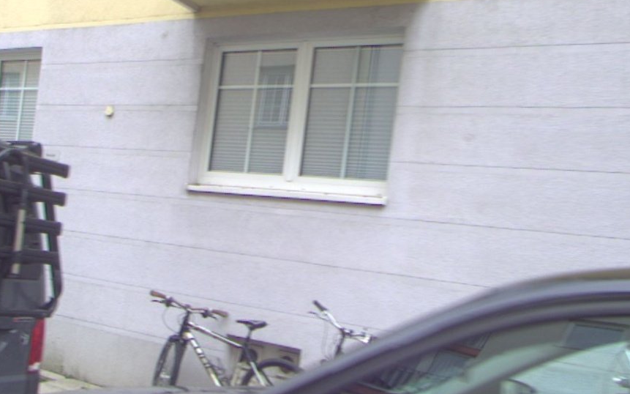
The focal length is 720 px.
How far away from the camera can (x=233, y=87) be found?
6.45 metres

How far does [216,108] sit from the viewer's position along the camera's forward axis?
6500 mm

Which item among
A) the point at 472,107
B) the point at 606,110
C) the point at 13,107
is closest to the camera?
the point at 606,110

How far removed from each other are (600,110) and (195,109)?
332 centimetres

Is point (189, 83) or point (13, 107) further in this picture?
point (13, 107)

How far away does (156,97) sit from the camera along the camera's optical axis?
21.8 feet

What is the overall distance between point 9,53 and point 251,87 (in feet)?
10.7

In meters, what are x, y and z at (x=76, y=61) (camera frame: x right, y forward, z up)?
(-2.39, 7.25, 1.29)

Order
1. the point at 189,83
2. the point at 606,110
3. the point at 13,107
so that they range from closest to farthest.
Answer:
1. the point at 606,110
2. the point at 189,83
3. the point at 13,107

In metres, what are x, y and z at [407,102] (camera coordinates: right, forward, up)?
(0.68, 5.47, 0.66)

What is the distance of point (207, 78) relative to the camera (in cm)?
647

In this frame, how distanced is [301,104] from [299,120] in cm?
13

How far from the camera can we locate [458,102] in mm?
5325

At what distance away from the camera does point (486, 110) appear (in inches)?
204

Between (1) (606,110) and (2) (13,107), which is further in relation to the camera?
(2) (13,107)

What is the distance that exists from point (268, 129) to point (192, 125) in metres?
0.70

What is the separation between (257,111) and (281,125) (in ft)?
0.90

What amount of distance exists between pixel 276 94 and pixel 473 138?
1.83 m

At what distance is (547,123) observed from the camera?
4975 millimetres

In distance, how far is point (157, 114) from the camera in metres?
6.63

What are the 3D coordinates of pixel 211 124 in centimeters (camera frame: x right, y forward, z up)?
(-94, 651, 62)

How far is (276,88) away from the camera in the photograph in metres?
6.22

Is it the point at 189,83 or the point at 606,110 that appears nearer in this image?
the point at 606,110
